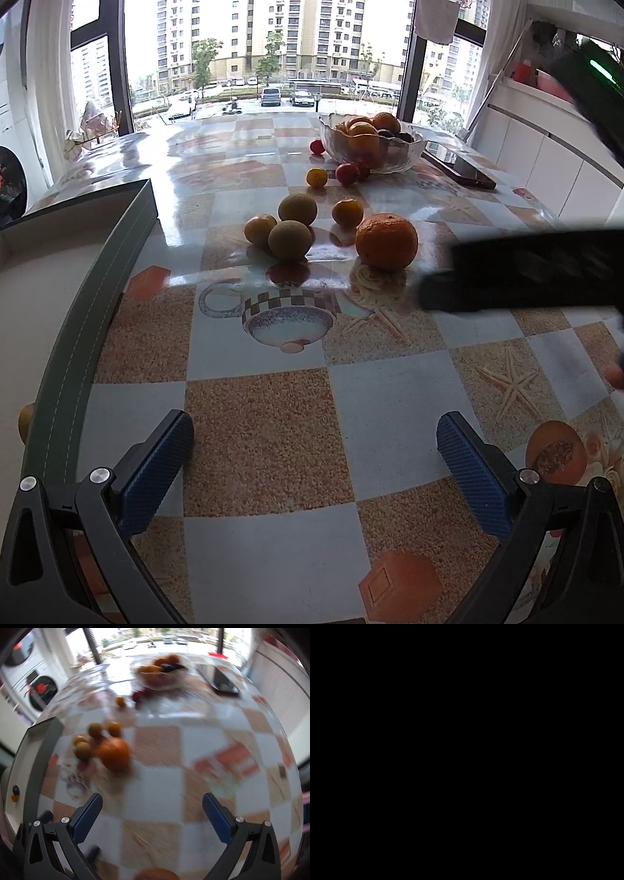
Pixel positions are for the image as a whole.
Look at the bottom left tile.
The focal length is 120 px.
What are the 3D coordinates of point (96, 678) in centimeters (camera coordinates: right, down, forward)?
(-18.7, -28.0, 30.2)

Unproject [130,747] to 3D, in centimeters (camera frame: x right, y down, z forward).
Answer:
(-2.9, -1.8, 15.9)

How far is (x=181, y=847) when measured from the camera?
0.099 m

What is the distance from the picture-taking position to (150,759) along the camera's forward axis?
0.482 feet

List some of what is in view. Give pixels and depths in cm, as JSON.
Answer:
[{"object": "orange", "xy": [114, 755], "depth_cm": 12.4}]

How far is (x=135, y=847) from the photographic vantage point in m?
0.104

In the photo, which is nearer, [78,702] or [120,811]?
[120,811]

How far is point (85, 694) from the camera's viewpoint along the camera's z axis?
0.856ft

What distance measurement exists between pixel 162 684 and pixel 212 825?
22.9 centimetres

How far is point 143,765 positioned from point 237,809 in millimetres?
129

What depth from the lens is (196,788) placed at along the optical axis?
0.124 meters

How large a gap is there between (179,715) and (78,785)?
0.607 feet

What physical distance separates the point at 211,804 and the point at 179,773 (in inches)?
2.13

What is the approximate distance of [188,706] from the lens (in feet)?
0.589

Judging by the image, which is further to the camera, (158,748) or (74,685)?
(74,685)

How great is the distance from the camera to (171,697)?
0.195 meters

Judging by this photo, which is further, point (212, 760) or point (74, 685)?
point (74, 685)

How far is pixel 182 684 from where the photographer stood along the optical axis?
21.1 cm
